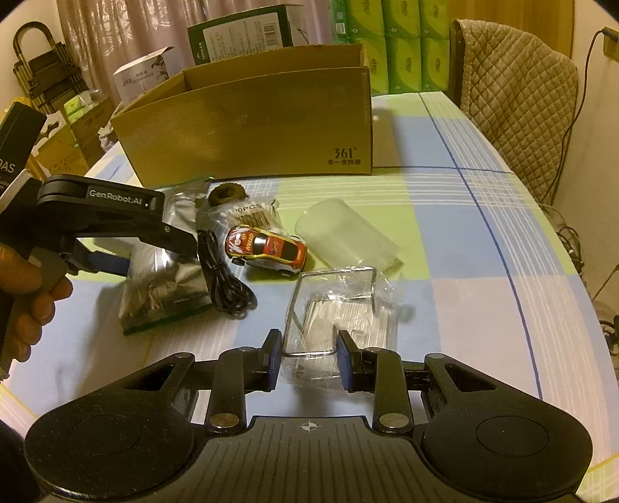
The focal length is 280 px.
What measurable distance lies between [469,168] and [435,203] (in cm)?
10.4

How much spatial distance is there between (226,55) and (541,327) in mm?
639

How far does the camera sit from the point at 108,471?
0.034m

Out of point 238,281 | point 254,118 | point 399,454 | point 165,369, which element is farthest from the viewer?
point 254,118

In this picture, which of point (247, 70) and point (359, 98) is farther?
point (247, 70)

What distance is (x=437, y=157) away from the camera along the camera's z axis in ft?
1.109

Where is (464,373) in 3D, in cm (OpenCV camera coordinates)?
(4.7, 3.2, 7.5)

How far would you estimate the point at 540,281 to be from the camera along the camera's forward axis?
0.197 metres

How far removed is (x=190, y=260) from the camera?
0.705 feet

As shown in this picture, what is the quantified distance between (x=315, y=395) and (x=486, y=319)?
13.7 centimetres

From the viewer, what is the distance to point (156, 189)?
381mm

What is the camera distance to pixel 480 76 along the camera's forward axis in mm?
498

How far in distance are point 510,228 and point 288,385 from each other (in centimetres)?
25.6

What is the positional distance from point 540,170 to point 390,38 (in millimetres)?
593

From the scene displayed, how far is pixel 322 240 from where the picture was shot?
9.17 inches

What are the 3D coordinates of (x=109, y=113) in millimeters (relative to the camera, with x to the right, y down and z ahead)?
(-1006, -776, 1052)

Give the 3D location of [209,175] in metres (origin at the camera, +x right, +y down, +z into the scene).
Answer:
(-0.131, -0.121, 0.352)

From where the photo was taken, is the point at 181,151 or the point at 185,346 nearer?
the point at 185,346

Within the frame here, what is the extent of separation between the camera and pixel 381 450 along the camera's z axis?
1.88 inches

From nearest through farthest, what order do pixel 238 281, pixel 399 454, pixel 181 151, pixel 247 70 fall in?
pixel 399 454 < pixel 238 281 < pixel 181 151 < pixel 247 70

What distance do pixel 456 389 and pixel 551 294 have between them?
211mm

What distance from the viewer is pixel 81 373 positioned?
0.637 ft

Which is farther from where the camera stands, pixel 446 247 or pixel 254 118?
pixel 254 118
